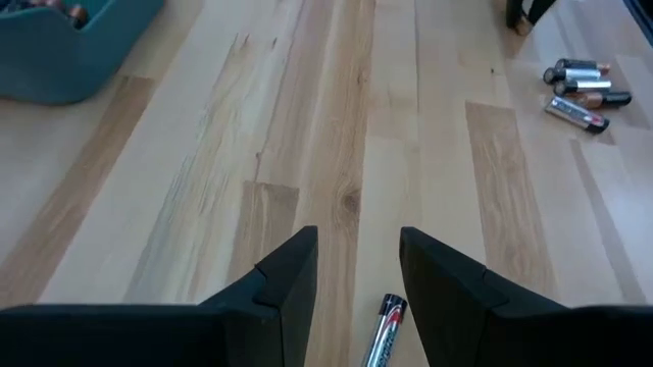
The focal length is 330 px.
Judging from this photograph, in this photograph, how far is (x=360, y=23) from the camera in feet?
1.12

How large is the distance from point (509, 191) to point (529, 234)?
3.6 centimetres

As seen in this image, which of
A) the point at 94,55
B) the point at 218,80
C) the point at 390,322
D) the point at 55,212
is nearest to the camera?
the point at 390,322

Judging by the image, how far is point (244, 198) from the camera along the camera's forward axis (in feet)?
0.75

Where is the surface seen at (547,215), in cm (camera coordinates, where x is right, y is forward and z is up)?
(16.2, 24.3, -2.1)

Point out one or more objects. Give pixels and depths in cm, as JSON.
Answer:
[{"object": "lone battery", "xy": [381, 328], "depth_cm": 18.7}]

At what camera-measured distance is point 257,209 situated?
0.736 feet

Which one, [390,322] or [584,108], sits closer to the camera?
[390,322]

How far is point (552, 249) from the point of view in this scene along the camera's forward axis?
0.23m

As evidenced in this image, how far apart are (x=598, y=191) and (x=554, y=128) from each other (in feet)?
0.21

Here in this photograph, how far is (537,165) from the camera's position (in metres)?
0.27

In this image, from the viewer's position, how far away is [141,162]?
23.4cm

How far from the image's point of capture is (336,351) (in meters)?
0.18

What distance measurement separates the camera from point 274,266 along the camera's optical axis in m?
0.07

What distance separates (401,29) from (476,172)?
0.599 feet

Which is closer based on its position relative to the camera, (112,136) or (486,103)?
(112,136)

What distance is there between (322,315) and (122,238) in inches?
5.25

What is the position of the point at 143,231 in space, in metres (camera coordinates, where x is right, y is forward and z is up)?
(-0.118, 0.209, -0.028)
